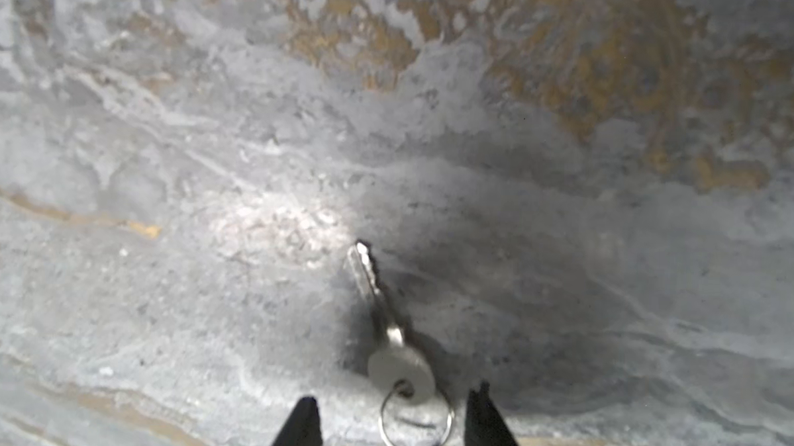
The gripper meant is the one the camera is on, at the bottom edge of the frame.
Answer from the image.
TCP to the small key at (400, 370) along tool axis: 1.3cm
